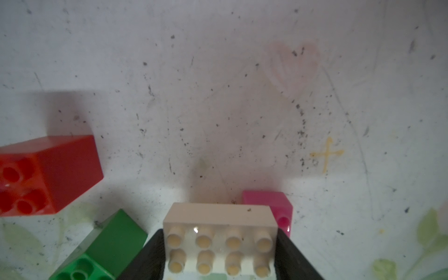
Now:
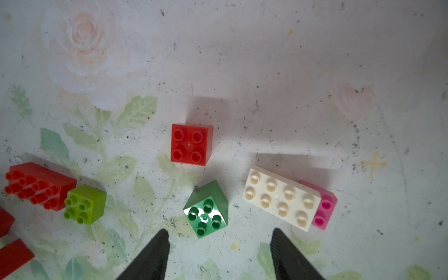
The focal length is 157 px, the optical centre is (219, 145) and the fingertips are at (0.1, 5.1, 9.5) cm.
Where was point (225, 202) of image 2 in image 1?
[141, 235]
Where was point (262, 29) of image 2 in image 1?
out of view
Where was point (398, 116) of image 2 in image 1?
[354, 85]
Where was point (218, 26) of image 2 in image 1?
out of view
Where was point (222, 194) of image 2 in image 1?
[136, 225]
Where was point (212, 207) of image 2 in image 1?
[90, 269]
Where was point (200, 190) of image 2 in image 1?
[103, 226]
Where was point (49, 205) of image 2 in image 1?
out of view
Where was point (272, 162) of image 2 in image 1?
[194, 173]
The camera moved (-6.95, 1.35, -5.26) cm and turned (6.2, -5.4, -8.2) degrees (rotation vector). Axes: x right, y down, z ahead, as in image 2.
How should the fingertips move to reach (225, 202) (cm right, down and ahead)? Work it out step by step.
Same point in image 1: (141, 235)
Lens distortion: small
Without the rotation = (141, 235) rotated by (-6.2, 5.4, 8.2) degrees = (141, 243)
Parallax in x = 141 − 225 = -84 px
Pixels from centre = 141 − 219 = -78 px
Depth = (focal length × move right − pixels from centre × move ahead) ÷ parallax = (157 × (-6.95) − (-78) × (-5.26)) ÷ (-84) = (-1091.15 − 410.28) ÷ (-84) = -1501.43 ÷ (-84) = 17.9 cm
Right of the camera ≈ 0.6 cm
Down from the camera ≈ 6.0 cm
From the fingertips = (right, down, depth) − fingertips = (0.6, 6.0, 17.9) − (0.1, 5.1, 9.5) = (0.5, 0.9, 8.4) cm
Would closing now pinch that exact spot? no
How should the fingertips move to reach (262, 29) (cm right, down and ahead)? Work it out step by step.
Same point in image 1: out of view, so can't triangulate
Depth by eye ≈ 15.1 cm
Right of the camera ≈ 4.1 cm
Down from the camera ≈ -10.5 cm
From the fingertips = (right, down, depth) − fingertips = (4.1, -10.5, 15.1) − (0.1, 5.1, 9.5) = (4.0, -15.6, 5.6) cm
Would closing now pinch that exact spot? no
